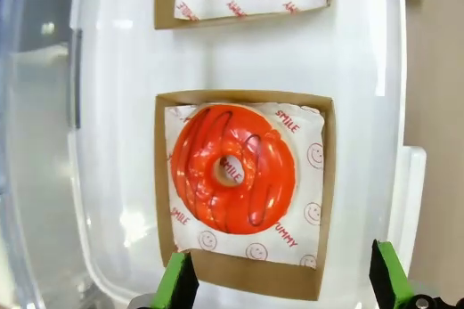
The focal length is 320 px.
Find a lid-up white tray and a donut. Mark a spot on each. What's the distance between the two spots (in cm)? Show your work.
Lid-up white tray: at (341, 52), depth ≈ 21.0 cm
Donut: at (246, 207), depth ≈ 21.5 cm
Gap across the image ≈ 12.4 cm
Depth gap = 21.5 - 21.0 = 0.5 cm
Distance = √(gap across the image² + depth gap²) = √(12.4² + 0.5²) = 12.4 cm
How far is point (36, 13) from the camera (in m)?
0.22
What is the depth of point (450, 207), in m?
0.21
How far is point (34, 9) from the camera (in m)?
0.22
